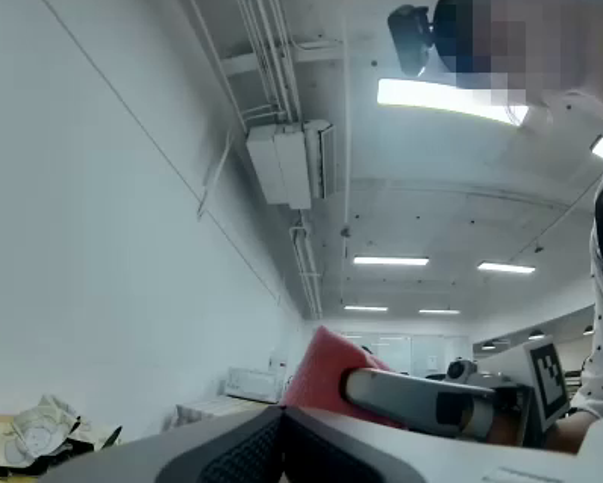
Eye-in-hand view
Query: Point 379,441 further away than point 397,115?
Result: nope
Query: From where this photo was taken, how far away is point 328,352? Tell me briefly.
Result: Roughly 13.7 cm.
Query: Estimate how far from the lens point 288,141 is. Tell me briefly.
Result: Around 200.7 cm.
Query: Distance of point 297,277 from camera < 800 cm?
Result: yep
Query: Can you tell how far point 162,332 is from the camera? Tell me briefly.
Result: Roughly 110.9 cm from the viewpoint.
Query: Checking: how far is point 158,342 from my camera right now? Tell me briefly.
Result: Approximately 105.3 cm.
Query: I need the actual distance from point 328,352 to point 288,141, not the on-screen one. Tell me briefly.
Result: Straight line: 210.3 cm.
